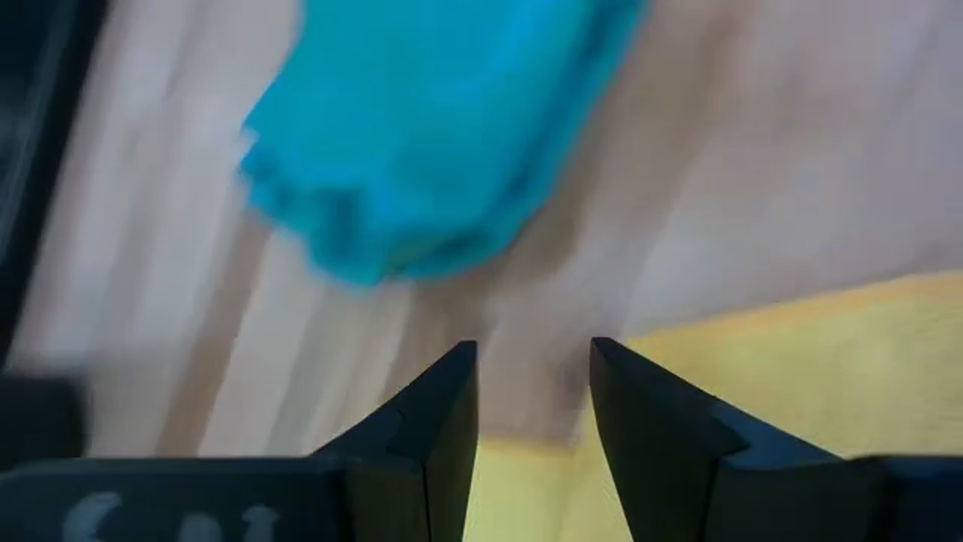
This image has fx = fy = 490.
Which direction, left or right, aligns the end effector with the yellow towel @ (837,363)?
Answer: Right
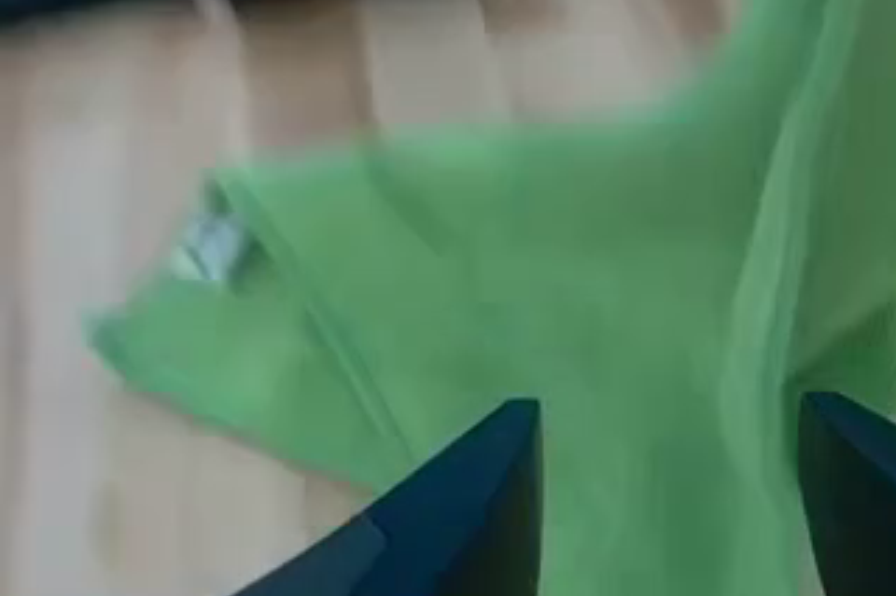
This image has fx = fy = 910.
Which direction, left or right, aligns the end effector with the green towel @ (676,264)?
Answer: Right
